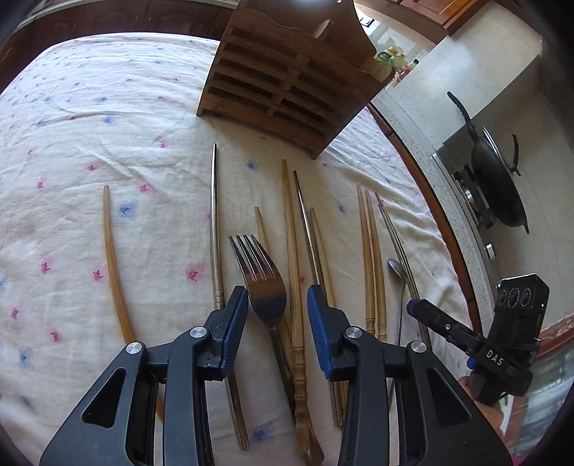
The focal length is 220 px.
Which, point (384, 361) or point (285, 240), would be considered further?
point (285, 240)

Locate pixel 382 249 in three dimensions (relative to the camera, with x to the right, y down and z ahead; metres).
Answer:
(0.118, 0.016, 0.225)

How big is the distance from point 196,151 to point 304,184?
10.3 centimetres

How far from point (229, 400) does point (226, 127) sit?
21.9cm

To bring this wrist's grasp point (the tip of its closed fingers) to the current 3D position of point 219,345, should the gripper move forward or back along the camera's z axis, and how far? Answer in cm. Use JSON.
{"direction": "back", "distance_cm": 5.6}

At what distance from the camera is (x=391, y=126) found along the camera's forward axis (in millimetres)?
456

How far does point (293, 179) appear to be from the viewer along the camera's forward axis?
20.2 centimetres

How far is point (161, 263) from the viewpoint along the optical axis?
0.11m

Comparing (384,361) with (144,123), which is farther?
(144,123)

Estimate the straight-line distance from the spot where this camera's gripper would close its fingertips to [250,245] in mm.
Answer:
36

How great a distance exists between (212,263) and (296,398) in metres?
0.10

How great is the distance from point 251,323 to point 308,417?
0.240 ft

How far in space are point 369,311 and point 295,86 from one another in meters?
0.21

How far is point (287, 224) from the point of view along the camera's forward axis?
0.17m

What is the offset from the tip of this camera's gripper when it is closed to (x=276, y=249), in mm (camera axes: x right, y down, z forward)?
(0, -25, 26)

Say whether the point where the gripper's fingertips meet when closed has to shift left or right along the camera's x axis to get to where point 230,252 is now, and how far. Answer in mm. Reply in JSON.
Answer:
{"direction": "left", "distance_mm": 29}

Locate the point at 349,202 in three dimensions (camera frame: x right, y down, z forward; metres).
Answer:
(0.080, -0.036, 0.231)

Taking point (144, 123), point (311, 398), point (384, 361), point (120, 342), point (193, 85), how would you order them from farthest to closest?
point (193, 85), point (144, 123), point (311, 398), point (120, 342), point (384, 361)

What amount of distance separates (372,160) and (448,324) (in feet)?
0.90

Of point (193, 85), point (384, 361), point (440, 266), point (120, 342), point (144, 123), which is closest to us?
point (384, 361)

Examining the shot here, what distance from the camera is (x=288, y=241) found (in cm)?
16.4

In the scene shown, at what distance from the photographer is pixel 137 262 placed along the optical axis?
0.348 feet

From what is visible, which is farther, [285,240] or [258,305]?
[285,240]

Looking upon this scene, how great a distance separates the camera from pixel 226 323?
0.285ft

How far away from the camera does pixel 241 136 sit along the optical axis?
196 mm

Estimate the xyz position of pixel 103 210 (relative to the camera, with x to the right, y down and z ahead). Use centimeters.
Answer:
(-10.6, -1.5, 10.6)

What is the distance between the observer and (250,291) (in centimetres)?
12.4
